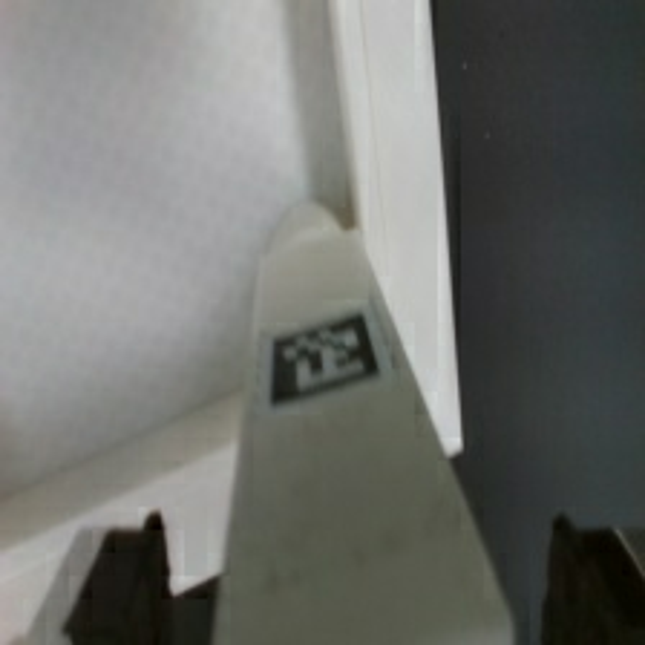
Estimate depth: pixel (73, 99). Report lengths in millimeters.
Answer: 156 millimeters, roughly.
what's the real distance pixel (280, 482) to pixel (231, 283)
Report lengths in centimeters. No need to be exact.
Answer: Roughly 11 centimeters.
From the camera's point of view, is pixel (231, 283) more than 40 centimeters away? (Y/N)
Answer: N
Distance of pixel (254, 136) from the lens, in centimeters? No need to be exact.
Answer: It's roughly 17 centimeters from the lens.
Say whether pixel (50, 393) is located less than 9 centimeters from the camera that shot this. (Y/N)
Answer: N
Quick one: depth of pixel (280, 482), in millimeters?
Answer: It's 70 millimeters away.
